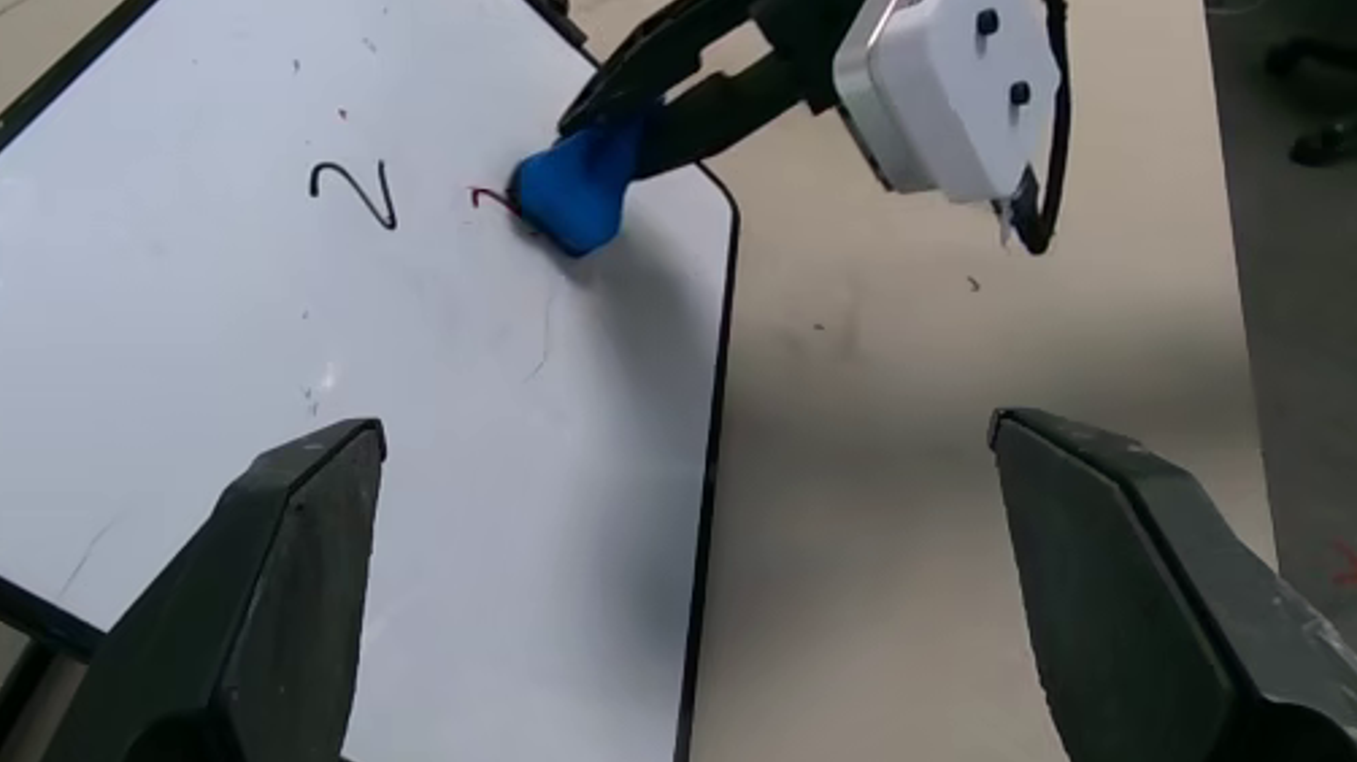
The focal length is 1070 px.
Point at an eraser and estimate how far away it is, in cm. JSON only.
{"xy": [579, 187], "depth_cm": 31.2}
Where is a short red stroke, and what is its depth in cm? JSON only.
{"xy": [501, 198], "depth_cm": 30.9}
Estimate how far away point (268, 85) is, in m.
0.26
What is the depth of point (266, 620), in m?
0.09
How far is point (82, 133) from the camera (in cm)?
21.1
